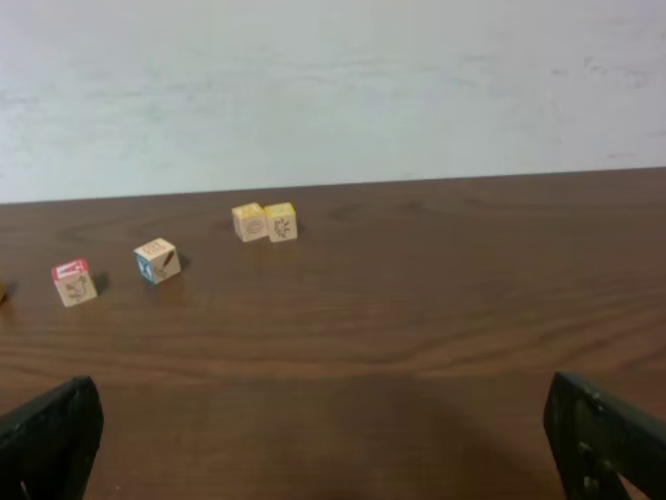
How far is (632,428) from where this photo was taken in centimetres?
7.2

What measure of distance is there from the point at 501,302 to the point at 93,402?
0.35 metres

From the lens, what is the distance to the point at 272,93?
1.769 feet

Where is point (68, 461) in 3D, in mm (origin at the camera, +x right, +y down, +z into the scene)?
(-50, 40, 83)

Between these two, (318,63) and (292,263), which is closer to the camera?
(292,263)

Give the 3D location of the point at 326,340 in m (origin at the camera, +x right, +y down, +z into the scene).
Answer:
(-0.005, 0.071, 0.352)

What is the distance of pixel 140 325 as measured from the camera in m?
0.38

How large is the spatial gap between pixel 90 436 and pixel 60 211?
0.59m

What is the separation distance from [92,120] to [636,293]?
61.8 cm

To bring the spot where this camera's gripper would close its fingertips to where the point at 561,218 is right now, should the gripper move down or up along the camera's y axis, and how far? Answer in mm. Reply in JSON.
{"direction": "up", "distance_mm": 68}

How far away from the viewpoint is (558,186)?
564mm

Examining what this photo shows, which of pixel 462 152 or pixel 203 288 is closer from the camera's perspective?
pixel 203 288

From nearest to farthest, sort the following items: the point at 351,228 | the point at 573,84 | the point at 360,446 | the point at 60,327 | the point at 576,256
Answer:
the point at 360,446, the point at 60,327, the point at 576,256, the point at 351,228, the point at 573,84

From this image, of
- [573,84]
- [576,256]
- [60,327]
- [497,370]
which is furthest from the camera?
[573,84]

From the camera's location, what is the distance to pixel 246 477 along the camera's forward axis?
25.8 cm

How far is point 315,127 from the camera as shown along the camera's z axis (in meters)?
0.56

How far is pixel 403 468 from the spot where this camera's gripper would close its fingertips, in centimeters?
19.3

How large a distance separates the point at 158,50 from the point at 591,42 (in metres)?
0.49

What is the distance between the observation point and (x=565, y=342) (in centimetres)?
33.9

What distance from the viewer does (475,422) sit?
284 mm

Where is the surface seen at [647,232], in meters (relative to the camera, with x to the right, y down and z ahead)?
(0.315, -0.017, 0.462)

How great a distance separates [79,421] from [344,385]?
242mm

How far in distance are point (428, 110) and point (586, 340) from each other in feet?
1.07

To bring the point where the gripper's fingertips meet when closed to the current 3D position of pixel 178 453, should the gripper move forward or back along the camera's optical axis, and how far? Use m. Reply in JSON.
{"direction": "forward", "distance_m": 0.177}

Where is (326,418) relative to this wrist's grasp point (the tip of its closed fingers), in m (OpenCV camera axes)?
(0.000, 0.074, 0.195)

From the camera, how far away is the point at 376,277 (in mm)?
422
